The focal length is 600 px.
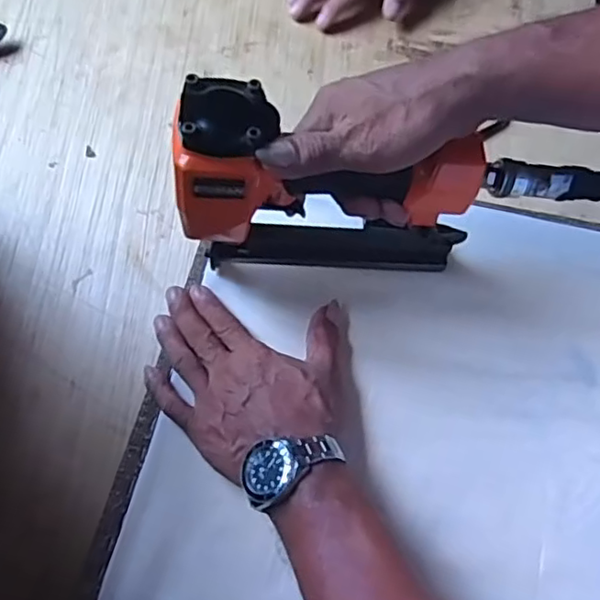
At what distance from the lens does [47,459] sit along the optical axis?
472 mm

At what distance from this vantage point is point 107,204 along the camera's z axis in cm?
56.9

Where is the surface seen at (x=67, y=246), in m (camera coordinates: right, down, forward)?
(-0.213, -0.048, 0.548)

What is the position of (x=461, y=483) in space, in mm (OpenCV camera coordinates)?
(117, 133, 433)

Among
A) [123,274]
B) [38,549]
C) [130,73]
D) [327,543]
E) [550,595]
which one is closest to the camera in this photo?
[327,543]

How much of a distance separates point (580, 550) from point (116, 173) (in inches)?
19.71

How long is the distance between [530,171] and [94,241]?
36.9 cm

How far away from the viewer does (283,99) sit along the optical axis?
637 millimetres

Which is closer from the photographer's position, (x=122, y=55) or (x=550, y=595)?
(x=550, y=595)

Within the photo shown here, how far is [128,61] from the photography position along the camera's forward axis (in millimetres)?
647

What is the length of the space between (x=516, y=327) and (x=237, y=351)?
221 millimetres

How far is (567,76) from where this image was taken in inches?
13.30

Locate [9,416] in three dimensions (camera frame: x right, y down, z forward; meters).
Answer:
(-0.239, 0.097, 0.482)

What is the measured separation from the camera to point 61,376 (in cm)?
49.8

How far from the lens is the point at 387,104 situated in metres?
0.356

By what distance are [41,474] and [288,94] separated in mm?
434

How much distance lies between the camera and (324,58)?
0.662 m

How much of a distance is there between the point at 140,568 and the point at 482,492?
246 millimetres

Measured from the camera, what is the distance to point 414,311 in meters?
0.489

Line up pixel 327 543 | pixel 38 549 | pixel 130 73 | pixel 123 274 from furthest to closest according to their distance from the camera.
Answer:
pixel 130 73, pixel 123 274, pixel 38 549, pixel 327 543

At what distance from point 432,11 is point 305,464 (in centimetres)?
53.9

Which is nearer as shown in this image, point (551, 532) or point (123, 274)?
point (551, 532)

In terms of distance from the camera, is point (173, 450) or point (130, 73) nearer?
point (173, 450)
